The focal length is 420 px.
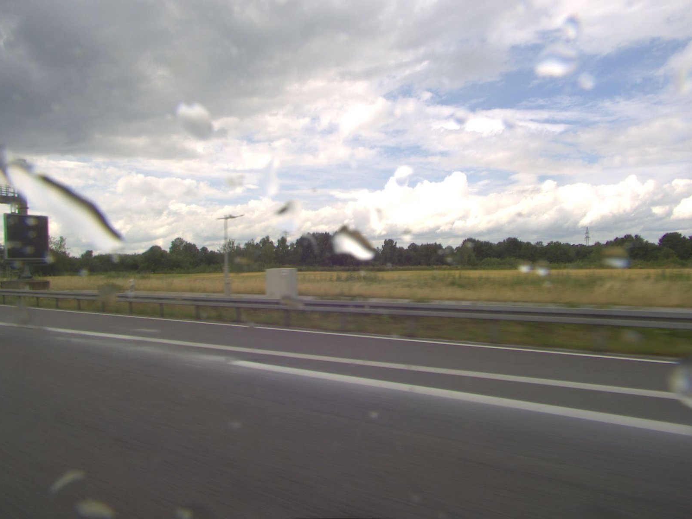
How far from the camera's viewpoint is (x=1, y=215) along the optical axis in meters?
27.1

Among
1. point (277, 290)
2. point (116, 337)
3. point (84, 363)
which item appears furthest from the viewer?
point (277, 290)

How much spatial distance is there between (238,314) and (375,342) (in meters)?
5.80

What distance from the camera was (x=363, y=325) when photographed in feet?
39.4

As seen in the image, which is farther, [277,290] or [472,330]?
[277,290]

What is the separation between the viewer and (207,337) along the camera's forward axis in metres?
10.2

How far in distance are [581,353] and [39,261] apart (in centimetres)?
3446

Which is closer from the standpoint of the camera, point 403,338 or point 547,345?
point 547,345

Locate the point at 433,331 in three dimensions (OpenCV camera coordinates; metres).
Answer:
(2.47, 1.97, 12.06)

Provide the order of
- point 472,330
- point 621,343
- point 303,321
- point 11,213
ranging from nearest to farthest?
point 621,343, point 472,330, point 303,321, point 11,213

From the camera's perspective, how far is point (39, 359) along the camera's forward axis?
7.46m

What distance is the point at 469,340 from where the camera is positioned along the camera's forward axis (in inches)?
403

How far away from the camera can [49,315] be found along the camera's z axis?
15871mm

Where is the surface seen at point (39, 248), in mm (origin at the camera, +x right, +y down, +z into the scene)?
(-21866, -774, 29863)

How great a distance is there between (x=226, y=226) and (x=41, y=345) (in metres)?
11.0

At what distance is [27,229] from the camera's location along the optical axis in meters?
29.3

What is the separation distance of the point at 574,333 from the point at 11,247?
110 ft

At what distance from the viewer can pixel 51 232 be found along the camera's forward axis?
30389mm

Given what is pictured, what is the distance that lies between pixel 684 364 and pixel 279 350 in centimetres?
711

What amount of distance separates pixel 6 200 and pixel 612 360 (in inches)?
1397

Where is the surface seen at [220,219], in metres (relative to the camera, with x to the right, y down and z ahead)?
(-5.92, -1.79, 19.91)

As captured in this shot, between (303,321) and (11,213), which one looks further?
(11,213)

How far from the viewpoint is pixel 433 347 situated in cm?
865
